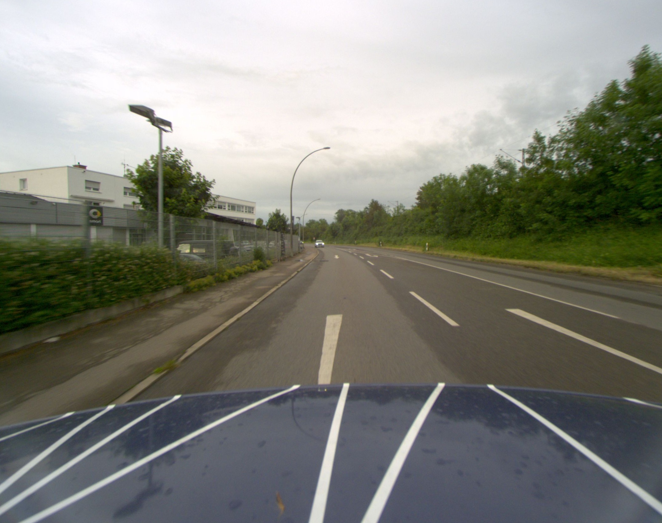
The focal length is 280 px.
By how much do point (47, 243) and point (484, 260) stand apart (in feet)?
59.1

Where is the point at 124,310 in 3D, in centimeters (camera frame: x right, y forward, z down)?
(-412, 600, 96)

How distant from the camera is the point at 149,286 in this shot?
6722mm

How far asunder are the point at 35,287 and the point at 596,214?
19225mm

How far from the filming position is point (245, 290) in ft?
31.5

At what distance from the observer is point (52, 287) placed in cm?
474

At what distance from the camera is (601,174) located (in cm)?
1232

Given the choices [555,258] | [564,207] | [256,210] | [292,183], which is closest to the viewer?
[555,258]

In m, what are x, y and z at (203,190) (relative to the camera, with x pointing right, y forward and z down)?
(-5.12, 11.61, -2.90)

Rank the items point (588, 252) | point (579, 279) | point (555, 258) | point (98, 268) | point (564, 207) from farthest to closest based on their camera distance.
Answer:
1. point (564, 207)
2. point (555, 258)
3. point (588, 252)
4. point (579, 279)
5. point (98, 268)

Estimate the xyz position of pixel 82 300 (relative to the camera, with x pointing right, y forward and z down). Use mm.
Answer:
(-4155, 5072, 631)

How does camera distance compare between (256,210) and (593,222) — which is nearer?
(593,222)

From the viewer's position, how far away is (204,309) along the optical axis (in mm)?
7056

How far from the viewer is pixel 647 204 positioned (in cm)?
997

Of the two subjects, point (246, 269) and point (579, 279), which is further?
point (246, 269)

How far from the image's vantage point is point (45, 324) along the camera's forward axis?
4.46m

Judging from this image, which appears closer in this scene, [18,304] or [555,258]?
[18,304]

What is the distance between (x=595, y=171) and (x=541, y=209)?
3.28 metres

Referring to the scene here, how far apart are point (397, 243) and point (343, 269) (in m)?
29.4

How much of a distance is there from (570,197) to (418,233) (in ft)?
82.4

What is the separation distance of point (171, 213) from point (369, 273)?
8326 mm

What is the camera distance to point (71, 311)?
16.0 feet

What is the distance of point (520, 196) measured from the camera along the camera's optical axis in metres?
17.2
